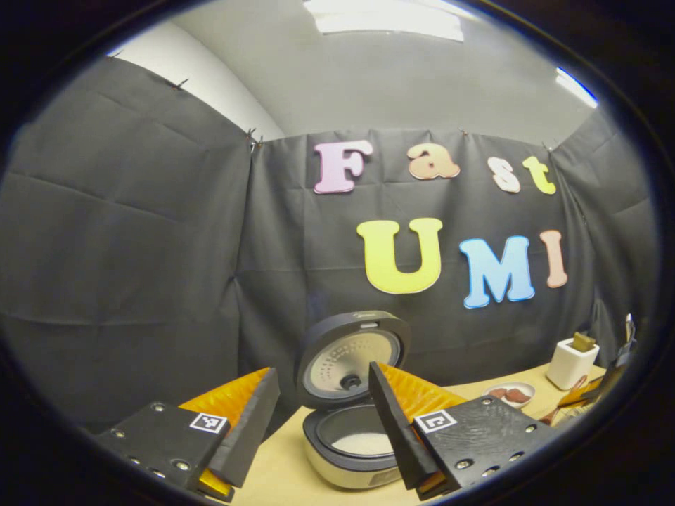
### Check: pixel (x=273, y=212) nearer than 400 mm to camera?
nope

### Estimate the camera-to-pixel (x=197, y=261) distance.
roughly 732 mm

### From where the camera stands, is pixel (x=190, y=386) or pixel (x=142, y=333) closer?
pixel (x=142, y=333)

